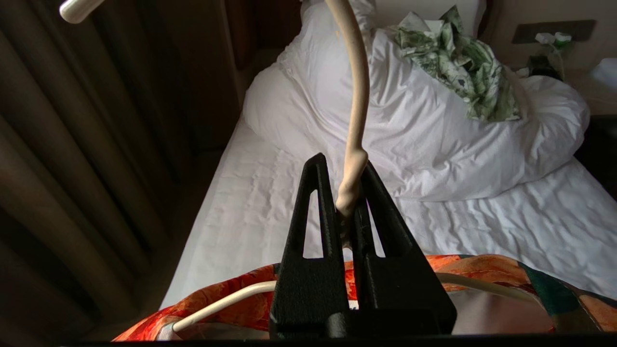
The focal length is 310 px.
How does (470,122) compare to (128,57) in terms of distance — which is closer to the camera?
(470,122)

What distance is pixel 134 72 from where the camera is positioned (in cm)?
156.7

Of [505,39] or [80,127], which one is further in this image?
[505,39]

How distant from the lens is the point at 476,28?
1370 mm

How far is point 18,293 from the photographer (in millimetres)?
1185

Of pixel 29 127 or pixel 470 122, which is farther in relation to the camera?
pixel 29 127

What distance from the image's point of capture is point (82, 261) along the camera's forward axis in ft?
3.94

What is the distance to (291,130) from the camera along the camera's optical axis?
1066 millimetres

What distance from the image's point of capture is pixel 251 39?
148.3 cm

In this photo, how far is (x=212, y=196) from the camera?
101.3 cm

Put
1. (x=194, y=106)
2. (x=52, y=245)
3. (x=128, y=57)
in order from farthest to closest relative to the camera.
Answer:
1. (x=194, y=106)
2. (x=128, y=57)
3. (x=52, y=245)

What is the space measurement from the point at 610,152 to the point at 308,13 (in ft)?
5.22

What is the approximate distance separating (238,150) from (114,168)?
0.64 metres

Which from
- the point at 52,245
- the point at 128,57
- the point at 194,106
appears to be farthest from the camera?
the point at 194,106

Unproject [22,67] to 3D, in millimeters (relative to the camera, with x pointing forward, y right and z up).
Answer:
(1199, -1102, 430)

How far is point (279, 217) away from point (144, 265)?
3.037 feet

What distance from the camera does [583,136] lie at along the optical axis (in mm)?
946

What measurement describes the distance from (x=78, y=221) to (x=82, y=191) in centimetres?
14.2

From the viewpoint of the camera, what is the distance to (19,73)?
1.18 metres

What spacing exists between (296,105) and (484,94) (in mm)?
556

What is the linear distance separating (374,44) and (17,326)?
1591 mm

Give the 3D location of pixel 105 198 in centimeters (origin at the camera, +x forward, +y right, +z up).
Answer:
(133.8, -87.0, -8.7)

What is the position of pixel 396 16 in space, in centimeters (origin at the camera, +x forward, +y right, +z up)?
(122.6, 35.5, 64.6)
